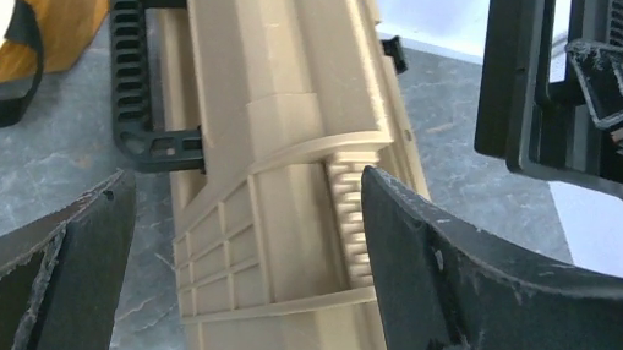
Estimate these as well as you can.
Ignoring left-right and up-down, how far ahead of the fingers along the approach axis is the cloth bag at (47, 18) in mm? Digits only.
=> 247
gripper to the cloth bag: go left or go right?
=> left
